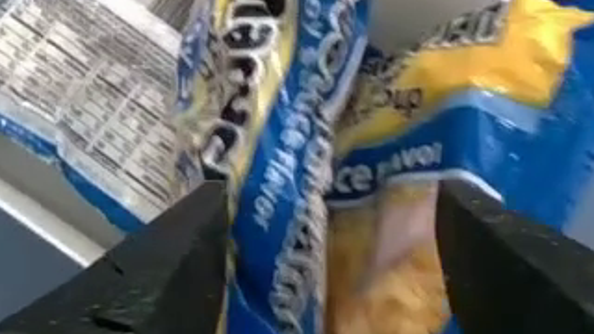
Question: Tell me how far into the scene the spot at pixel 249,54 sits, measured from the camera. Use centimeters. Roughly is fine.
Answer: 12cm

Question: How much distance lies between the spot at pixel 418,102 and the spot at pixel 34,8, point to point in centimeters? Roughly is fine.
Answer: 15cm

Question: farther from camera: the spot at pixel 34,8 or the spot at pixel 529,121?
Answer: The spot at pixel 34,8

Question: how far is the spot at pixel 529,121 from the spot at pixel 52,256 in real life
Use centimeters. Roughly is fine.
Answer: 19cm

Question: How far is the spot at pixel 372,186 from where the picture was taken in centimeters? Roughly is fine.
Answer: 14cm

